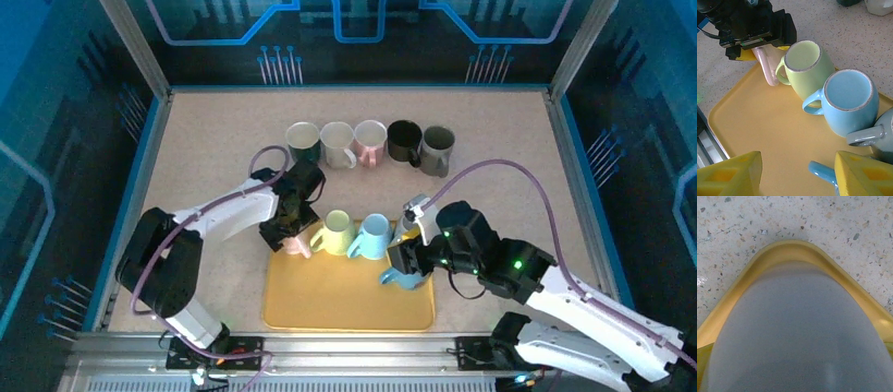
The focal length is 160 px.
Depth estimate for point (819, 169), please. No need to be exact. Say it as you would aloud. twenty centimetres
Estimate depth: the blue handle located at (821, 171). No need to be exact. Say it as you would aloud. nineteen centimetres
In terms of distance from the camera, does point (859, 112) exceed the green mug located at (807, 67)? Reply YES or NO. NO
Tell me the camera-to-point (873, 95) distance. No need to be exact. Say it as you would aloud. eighteen centimetres
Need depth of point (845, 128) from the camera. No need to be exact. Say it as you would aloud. twenty-one centimetres
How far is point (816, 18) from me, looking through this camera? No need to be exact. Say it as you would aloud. forty centimetres
